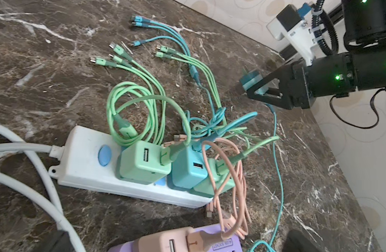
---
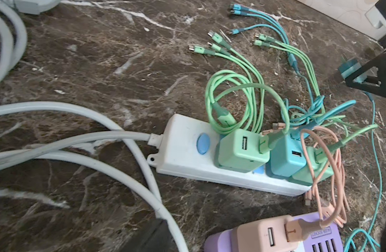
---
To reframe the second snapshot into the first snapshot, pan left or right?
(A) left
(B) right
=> B
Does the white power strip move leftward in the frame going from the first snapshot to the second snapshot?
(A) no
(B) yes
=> A
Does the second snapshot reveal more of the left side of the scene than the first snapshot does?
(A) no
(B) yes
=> B
